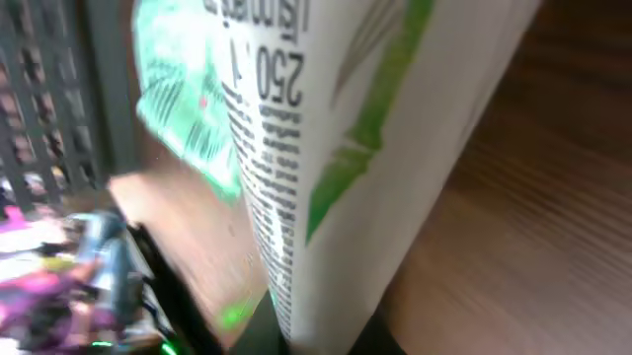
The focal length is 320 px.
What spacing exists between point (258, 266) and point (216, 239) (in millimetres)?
59

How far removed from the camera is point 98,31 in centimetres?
29.6

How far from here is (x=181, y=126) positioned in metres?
0.16

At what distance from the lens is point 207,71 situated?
0.14 m

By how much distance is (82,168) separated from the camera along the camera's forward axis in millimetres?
334

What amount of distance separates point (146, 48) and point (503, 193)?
0.534 ft

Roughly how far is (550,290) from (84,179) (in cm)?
40.2

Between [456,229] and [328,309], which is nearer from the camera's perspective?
[328,309]

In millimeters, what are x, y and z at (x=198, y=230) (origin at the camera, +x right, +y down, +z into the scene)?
(-99, 47, 278)

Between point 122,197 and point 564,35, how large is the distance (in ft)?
1.87

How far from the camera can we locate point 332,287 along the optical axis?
63 mm

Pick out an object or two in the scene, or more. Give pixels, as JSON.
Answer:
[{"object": "tube", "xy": [336, 148]}]

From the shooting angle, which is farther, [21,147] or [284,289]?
[21,147]

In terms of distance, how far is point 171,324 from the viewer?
0.34m

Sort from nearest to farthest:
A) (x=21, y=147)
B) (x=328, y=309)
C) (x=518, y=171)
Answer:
1. (x=328, y=309)
2. (x=518, y=171)
3. (x=21, y=147)

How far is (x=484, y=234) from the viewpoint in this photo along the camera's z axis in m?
0.10

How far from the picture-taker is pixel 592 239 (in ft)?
0.25

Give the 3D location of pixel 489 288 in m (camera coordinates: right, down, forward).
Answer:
(0.055, 0.035, 0.099)
